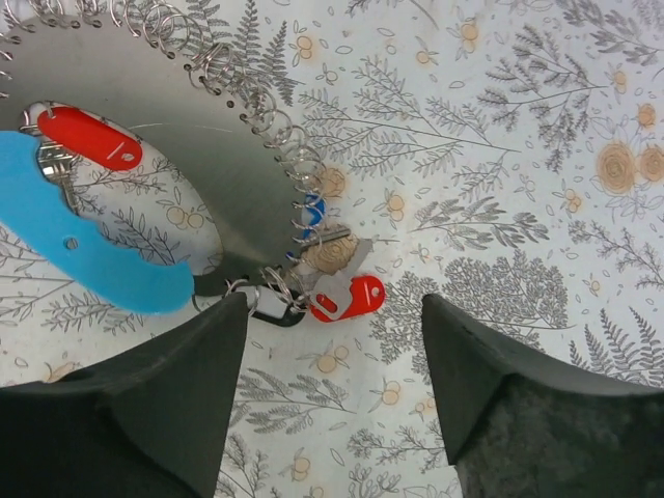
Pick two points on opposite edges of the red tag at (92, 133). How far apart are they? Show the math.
Real span ≈ 2.0 cm
Opposite edges: (81, 155), (99, 120)
Span in pixels = √((99 − 81)² + (155 − 120)²) = 39 px
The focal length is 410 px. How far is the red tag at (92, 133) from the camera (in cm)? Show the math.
Distance from the camera = focal length × real span / span in pixels = 410 × 2.0 / 39 = 21.0 cm
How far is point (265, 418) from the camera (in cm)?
22.8
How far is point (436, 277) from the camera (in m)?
0.262
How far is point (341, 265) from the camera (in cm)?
24.3
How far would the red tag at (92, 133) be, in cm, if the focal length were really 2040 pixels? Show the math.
Distance from the camera = focal length × real span / span in pixels = 2040 × 2.0 / 39 = 104.6 cm
